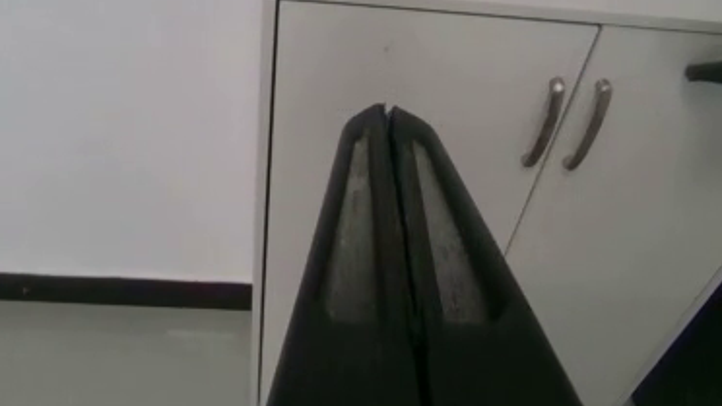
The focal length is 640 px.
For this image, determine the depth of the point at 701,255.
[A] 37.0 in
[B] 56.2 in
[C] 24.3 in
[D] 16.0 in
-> [C] 24.3 in
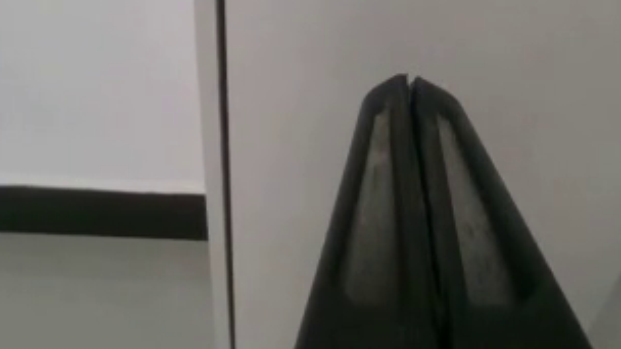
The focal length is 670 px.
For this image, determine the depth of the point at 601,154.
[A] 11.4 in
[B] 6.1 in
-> [A] 11.4 in
